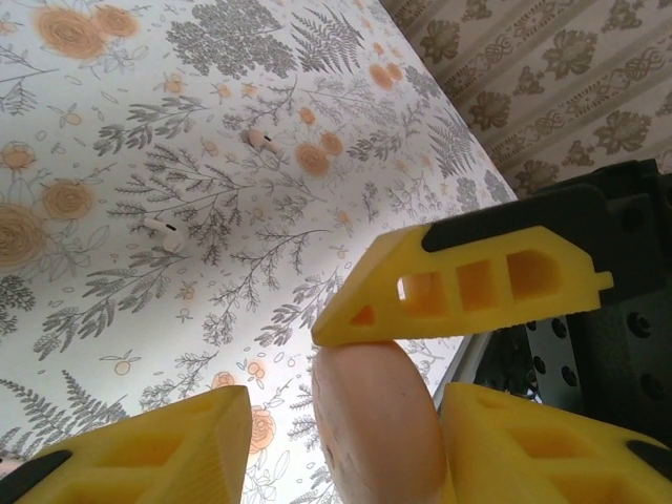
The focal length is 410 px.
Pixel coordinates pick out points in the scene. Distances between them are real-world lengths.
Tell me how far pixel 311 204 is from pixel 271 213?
0.05 metres

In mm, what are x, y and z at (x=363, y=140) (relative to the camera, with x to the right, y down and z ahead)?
(28, -132, 481)

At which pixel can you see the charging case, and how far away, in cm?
[373,431], 8.1 cm

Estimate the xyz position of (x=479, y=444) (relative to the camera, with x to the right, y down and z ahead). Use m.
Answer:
(0.024, 0.033, 0.069)

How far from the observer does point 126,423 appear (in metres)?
0.07

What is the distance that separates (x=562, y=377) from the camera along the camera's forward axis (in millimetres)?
134

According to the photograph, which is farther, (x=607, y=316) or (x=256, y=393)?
(x=256, y=393)

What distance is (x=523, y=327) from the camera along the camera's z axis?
0.49 meters

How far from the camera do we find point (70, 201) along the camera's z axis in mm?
267

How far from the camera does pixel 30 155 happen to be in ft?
0.86

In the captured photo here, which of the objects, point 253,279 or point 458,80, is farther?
point 458,80

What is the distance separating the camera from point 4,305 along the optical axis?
227mm

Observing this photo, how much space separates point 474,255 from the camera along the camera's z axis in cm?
9.0

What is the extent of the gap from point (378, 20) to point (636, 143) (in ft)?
1.39

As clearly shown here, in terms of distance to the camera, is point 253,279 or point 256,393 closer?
point 256,393

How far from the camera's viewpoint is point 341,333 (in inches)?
3.86

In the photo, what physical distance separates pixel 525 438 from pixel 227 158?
13.22 inches
